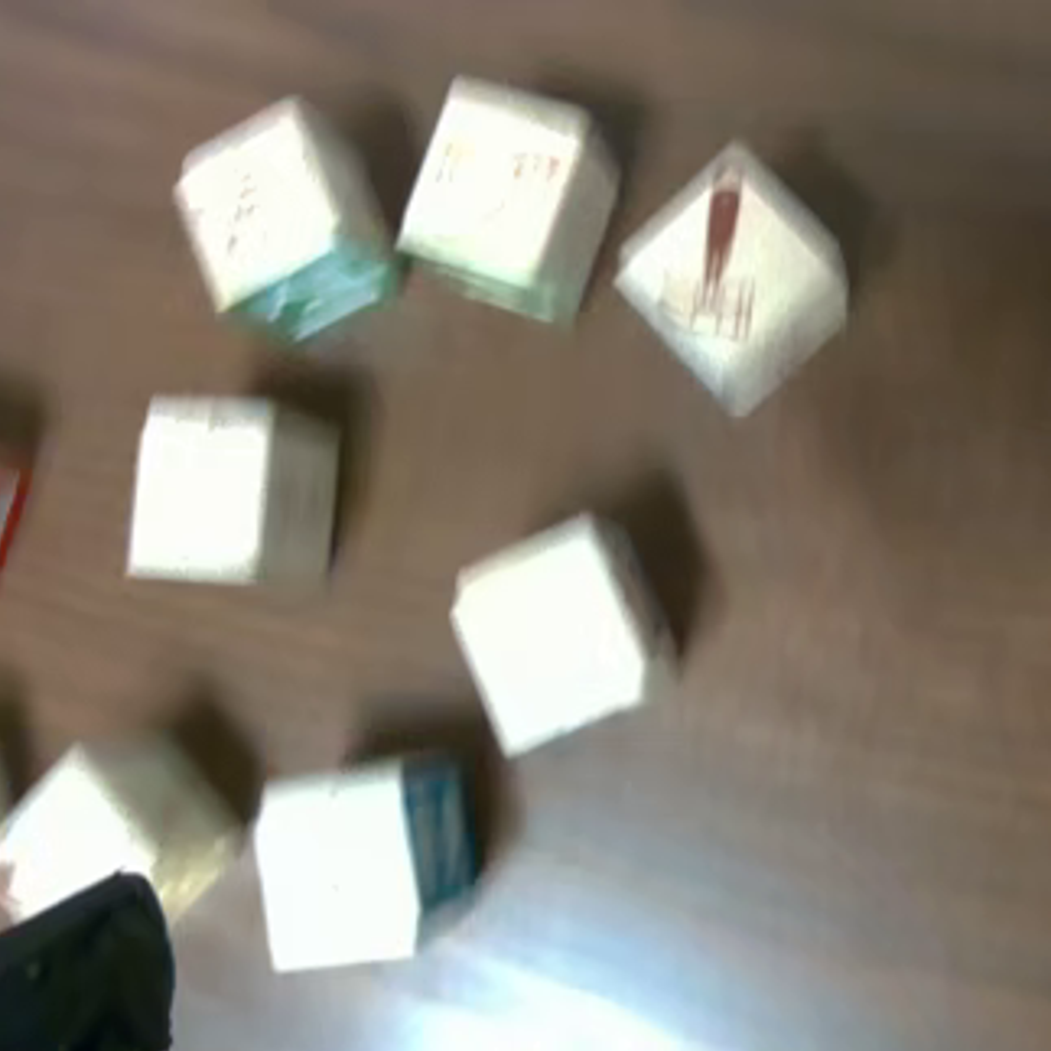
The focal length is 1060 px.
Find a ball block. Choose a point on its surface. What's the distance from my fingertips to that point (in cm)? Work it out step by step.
Where the fingertips would meet: pixel (671, 969), depth ≈ 9.5 cm
Ball block: pixel (730, 265), depth ≈ 18.9 cm
Ahead = object depth - fingertip depth = 18.9 - 9.5 = 9.4 cm
Right of the fingertips ≈ 1.0 cm
Down from the fingertips ≈ -9.1 cm
Straight-line distance = √(ahead² + right² + down²) = √(9.4² + 1.0² + (-9.1)²) = 13.1 cm
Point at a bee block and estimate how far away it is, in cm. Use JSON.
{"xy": [274, 193], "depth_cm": 21.1}
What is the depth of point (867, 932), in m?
0.21
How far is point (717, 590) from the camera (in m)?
0.22
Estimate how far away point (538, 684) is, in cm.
19.3
